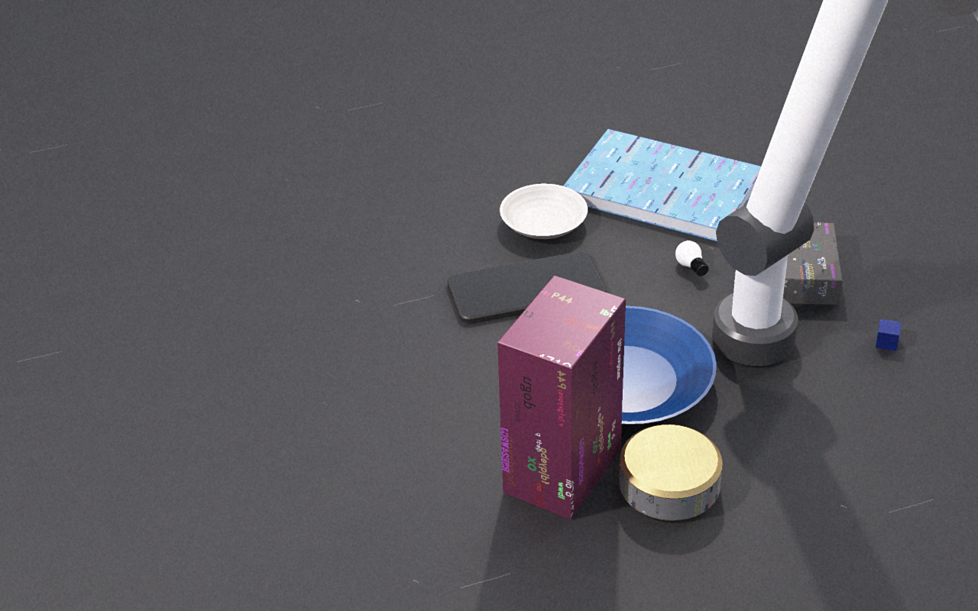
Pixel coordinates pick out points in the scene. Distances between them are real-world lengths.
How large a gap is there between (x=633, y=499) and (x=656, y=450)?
46mm

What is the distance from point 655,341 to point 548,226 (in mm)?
210

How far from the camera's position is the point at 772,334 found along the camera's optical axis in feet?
4.52

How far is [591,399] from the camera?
121.4 cm

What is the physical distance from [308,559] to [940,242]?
28.41 inches

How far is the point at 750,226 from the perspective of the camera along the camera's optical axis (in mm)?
1304

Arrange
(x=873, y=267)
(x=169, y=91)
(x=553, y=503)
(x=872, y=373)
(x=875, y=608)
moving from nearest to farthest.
(x=875, y=608), (x=553, y=503), (x=872, y=373), (x=873, y=267), (x=169, y=91)

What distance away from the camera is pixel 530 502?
1.27m

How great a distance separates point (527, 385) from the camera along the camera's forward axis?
1189mm

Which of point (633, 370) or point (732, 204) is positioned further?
point (732, 204)

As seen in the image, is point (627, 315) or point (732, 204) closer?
point (627, 315)

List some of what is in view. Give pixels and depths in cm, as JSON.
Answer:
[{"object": "phone", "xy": [516, 285], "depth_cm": 148.6}, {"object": "cube", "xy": [888, 334], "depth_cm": 139.9}]

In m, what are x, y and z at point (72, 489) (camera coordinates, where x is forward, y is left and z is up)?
(1.305, 0.358, -0.158)

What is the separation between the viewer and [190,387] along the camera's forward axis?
1.40 m

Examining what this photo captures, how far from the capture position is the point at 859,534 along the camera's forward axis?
1239 mm

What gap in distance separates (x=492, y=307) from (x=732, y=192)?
30.1 centimetres

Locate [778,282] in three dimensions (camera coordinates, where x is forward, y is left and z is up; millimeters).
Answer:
(1356, -258, 20)

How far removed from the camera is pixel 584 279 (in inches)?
58.66
